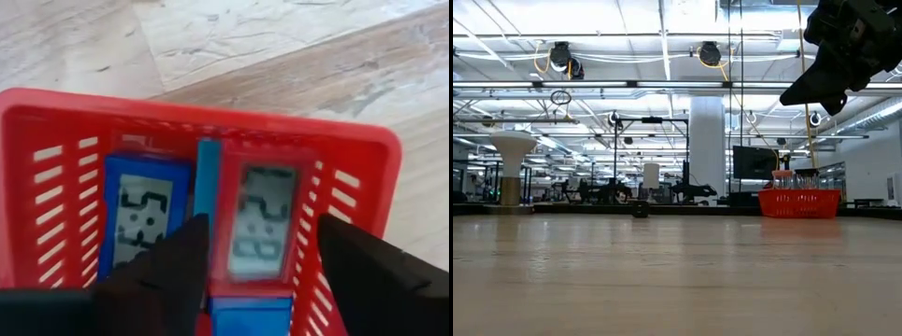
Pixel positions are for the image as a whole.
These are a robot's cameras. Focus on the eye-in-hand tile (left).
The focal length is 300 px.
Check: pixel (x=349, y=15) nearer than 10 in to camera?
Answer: yes
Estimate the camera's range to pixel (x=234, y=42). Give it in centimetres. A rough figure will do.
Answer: approximately 13 cm
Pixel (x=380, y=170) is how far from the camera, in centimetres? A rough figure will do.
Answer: approximately 9 cm
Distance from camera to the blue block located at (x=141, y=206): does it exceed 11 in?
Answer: no
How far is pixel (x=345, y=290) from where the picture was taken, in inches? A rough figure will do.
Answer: approximately 3 in
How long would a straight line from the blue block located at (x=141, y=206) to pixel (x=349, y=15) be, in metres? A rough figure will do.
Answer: approximately 0.12 m
